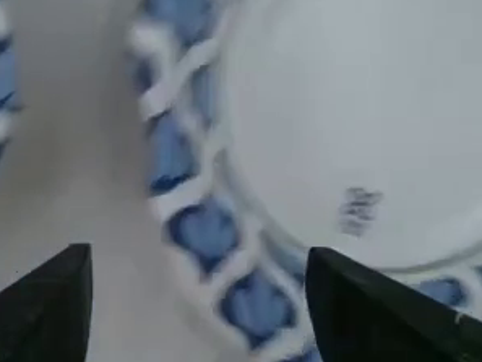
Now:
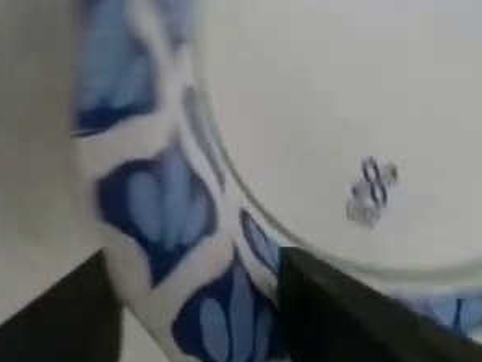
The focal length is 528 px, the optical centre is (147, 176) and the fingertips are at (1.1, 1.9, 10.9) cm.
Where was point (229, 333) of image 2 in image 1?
[255, 310]
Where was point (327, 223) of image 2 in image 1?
[324, 234]
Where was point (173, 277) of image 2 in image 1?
[214, 276]
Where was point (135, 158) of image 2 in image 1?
[186, 206]
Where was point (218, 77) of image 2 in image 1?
[243, 135]
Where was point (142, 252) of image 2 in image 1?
[194, 261]
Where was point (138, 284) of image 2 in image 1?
[192, 282]
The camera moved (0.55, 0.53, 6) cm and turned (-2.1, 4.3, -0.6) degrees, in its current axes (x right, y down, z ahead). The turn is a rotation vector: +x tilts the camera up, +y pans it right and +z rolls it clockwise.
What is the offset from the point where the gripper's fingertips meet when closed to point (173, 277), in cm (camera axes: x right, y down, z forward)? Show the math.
Match in image 1: (214, 276)
Lens distortion: small
With the camera's turn undone = (214, 276) rotated by (2.1, -4.3, 0.6) degrees = (173, 256)
Shift in y = 256 - 277 = -21 px
Pixels from centre = 256 - 176 = 80 px
Depth = (focal length * move down - pixels from centre * move ahead) / shift = (528 * 0.53 - 80 * 6) / (-21) = (279.84 - 480) / (-21) = -200.16 / (-21) = 9.5 cm
Right of the camera = (x - centre x) * depth / focal length = (173 - 147) * 9.5 / 528 = 0.5 cm
Down from the camera = (y - centre y) * depth / focal length = (277 - 176) * 9.5 / 528 = 1.8 cm
From the fingertips = (right, down, depth) - fingertips = (0.5, 1.8, 9.5) - (1.1, 1.9, 10.9) = (-0.6, -0.1, -1.4) cm
Between the fingers? yes
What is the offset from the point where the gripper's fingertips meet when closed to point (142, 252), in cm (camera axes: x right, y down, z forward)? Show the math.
Match in image 1: (194, 261)
Lens distortion: small, but the parallax is too slight for a reliable depth
Depth: about 9.7 cm
Right of the camera = (x - centre x) * depth / focal length = (142 - 147) * 9.7 / 528 = -0.1 cm
Down from the camera = (y - centre y) * depth / focal length = (252 - 176) * 9.7 / 528 = 1.4 cm
From the fingertips = (right, down, depth) - fingertips = (-0.1, 1.4, 9.7) - (1.1, 1.9, 10.9) = (-1.2, -0.5, -1.2) cm
Between the fingers? yes
